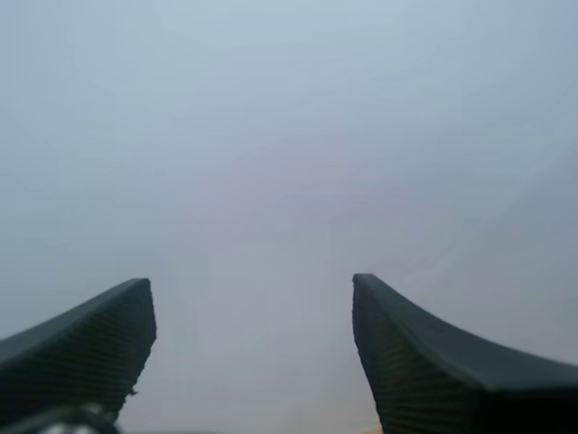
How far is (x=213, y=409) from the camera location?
1.471ft

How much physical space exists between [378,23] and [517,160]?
0.213 m

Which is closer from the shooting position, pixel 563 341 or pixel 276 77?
pixel 276 77

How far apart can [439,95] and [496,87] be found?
0.060 meters

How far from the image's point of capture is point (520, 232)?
0.417 metres

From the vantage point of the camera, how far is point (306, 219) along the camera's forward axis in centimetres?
36.7

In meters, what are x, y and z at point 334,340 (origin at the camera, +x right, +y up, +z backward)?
(0.049, -0.155, -0.436)

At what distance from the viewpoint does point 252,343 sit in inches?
16.42

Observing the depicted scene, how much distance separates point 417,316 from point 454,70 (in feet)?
1.062

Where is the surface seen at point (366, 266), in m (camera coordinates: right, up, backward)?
(0.081, -0.057, -0.401)

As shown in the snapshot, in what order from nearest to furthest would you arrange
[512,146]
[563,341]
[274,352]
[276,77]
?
[276,77] → [512,146] → [274,352] → [563,341]

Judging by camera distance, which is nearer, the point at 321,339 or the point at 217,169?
the point at 217,169

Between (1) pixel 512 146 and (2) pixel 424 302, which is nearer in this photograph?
(1) pixel 512 146

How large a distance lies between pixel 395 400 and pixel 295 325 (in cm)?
34.8

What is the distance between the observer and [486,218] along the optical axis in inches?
15.82

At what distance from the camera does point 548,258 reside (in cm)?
43.9

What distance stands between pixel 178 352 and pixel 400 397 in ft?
1.254

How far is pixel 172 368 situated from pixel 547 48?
0.527 m

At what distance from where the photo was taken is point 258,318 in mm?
405

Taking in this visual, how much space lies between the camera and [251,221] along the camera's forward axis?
358 mm

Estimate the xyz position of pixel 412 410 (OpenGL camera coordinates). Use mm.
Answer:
(24, -40, -72)

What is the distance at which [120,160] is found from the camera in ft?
1.089

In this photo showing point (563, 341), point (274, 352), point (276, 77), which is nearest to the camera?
point (276, 77)
